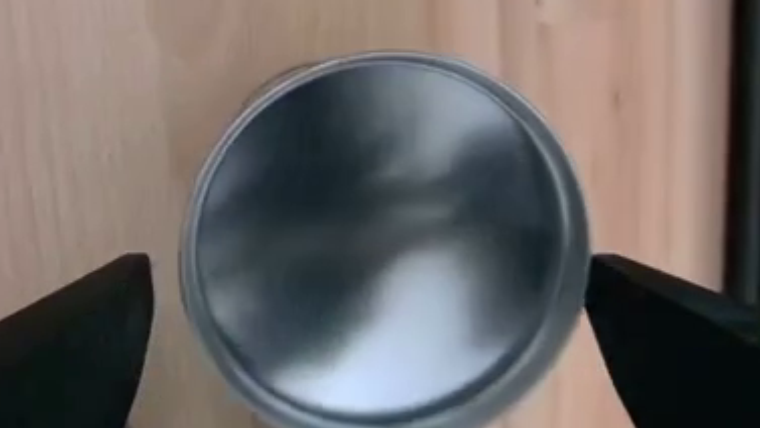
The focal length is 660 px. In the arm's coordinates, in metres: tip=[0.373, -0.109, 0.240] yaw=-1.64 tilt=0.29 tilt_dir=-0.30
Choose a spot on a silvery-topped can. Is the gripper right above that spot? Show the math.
Silvery-topped can: at (380, 235)
Spot straight below the gripper: (374, 263)
Error right in the image ≈ 0.001 m
Error up in the image ≈ 0.005 m
Image right, in the arm's axes = (cos(yaw), sin(yaw)) = (cos(-1.64), sin(-1.64)) = (-0.069, -0.998)
Image up, in the arm's axes = (-sin(yaw), cos(yaw)) = (0.998, -0.069)
Move = error right × image right + error up × image up = 0.001 × (-0.069, -0.998) + 0.005 × (0.998, -0.069) = (0.005, -0.001) m
New position = tip + move = (0.373, -0.109) + (0.005, -0.001) = (0.378, -0.110) m
Distance to move = √(0.005² + (-0.001)²) = 0.005 m
Lined up (within 0.02 m)? 0.005 < 0.02, so yes
